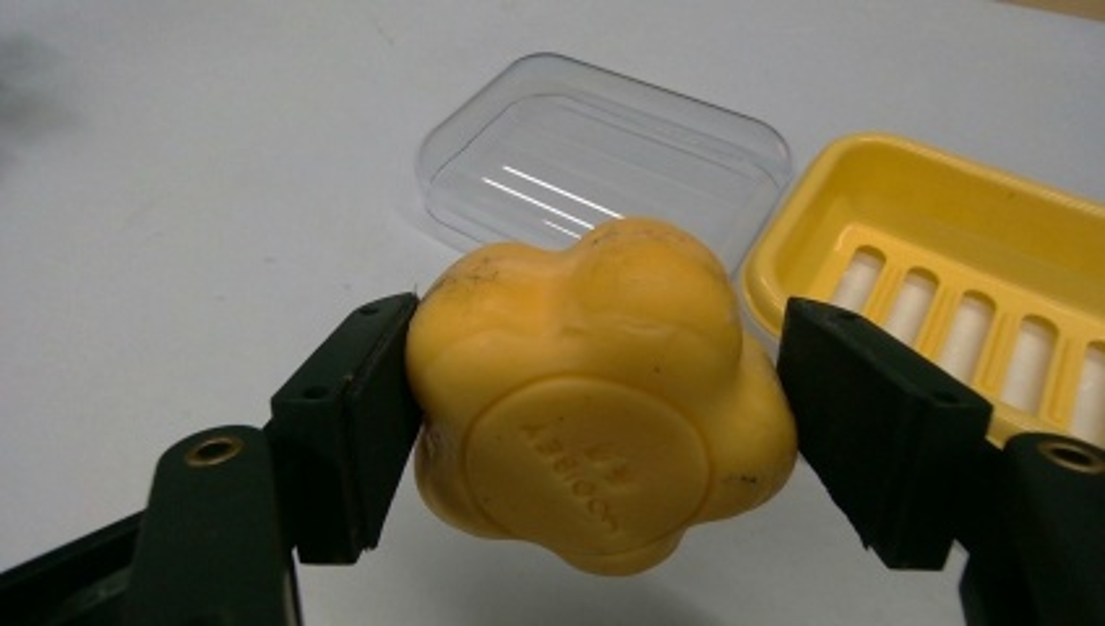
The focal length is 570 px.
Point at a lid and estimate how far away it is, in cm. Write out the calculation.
Pixel: (574, 149)
Edges: (422, 144), (788, 176)
Size in pixels = sqrt((788 - 422)**2 + (176 - 144)**2) = 367 px
True size ~ 15.6 cm
Depth = focal length * true size / size in pixels = 570 * 15.6 / 367 = 24.2 cm
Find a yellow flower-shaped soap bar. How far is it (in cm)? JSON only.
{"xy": [608, 436], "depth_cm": 7.6}
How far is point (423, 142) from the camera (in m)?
0.251
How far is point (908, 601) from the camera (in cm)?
14.2
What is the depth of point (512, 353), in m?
0.075
